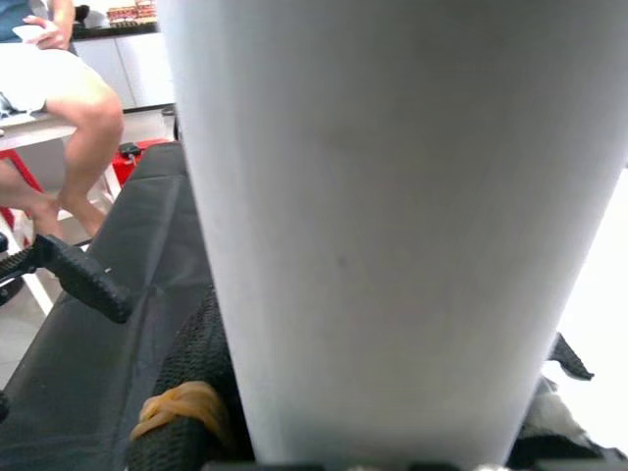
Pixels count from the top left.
Please compute the straight-line distance between point column 180, row 341 and the leg located at column 392, row 227. I need it in mm. No need to be exact. Just the number.
Answer:
43
Is the separation between the leg located at column 392, row 227 and the camera under 22 millimeters?
Answer:
nope
Range to point column 412, row 334 (mm)? No need to be exact. Just the number.
Answer:
49
Which one is closer to the lens, point column 243, row 111 or point column 180, row 341, in this image?
Answer:
point column 243, row 111
Please tell me the depth of point column 403, row 48 as seen from the camera. I need it in mm. No need to be exact. Just the number.
Answer:
36
Looking at this photo, what's the depth of point column 242, row 231 (mm)? No need to be exact. Just the number.
Answer:
49
Point column 427, row 167 from point column 243, row 111, distance (mm)? No need to be exact. Just the number.
Answer:
20
does the camera sit more than 28 millimeters from point column 427, row 167
Answer:
yep
